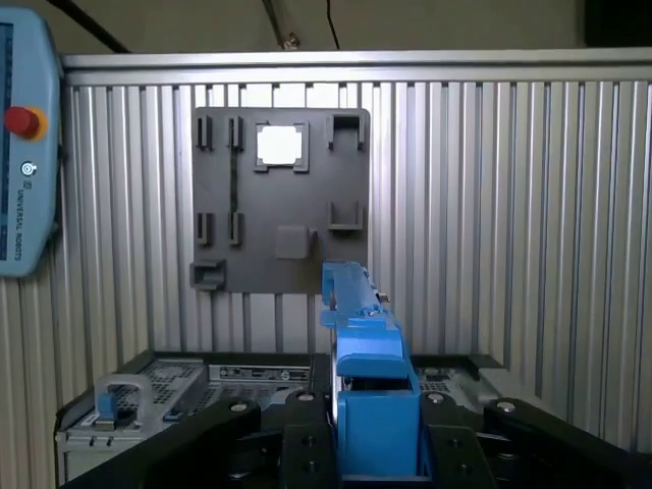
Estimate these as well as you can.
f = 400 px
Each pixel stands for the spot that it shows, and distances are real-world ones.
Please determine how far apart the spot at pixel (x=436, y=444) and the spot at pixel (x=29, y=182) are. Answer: Best guess: 522 mm.
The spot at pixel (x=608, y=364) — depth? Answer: 486 mm or so.
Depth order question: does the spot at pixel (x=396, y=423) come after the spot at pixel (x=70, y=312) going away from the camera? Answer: No
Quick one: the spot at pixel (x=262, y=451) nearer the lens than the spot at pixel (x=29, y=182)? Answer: Yes
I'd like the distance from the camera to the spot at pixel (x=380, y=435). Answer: 97 mm from the camera.
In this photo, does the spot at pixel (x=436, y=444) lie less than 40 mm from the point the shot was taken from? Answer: No
